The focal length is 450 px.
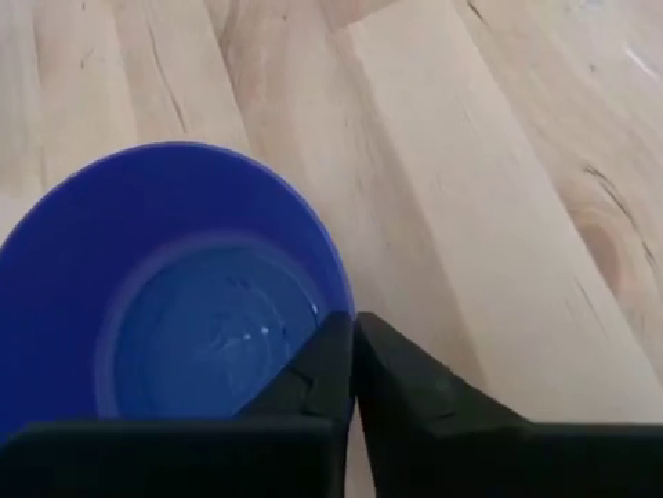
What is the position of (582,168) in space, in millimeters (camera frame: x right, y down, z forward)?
(80, -26, 145)

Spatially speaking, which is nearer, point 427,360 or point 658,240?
point 427,360

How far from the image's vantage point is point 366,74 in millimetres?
171

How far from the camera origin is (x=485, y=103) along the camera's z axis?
15.8cm

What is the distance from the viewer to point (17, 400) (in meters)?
0.122

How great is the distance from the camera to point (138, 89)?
197mm

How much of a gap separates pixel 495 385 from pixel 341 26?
0.473 ft

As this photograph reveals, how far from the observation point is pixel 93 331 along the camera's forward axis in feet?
0.473

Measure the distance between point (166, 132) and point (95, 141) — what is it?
36 mm

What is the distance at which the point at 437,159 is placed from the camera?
0.157 m

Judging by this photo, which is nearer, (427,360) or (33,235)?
(427,360)

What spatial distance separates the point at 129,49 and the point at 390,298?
168 millimetres

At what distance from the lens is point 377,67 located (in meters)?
0.171

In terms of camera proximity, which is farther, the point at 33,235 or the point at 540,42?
the point at 540,42

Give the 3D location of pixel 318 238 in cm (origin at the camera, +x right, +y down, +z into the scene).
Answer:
(-0.3, -0.3, 11.3)

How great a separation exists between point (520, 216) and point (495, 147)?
1.01 inches

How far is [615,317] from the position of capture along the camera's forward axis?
132mm

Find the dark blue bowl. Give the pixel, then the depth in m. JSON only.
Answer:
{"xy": [148, 325], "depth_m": 0.150}
